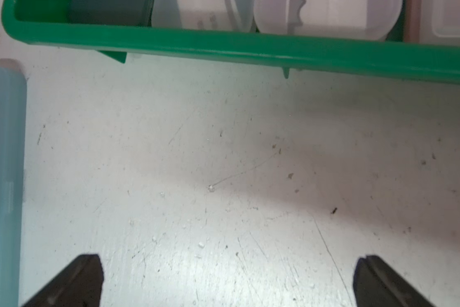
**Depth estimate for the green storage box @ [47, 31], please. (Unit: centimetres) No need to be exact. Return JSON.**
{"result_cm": 17}

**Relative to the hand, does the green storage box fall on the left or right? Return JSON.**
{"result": "left"}

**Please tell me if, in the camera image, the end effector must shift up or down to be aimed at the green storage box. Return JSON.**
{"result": "up"}

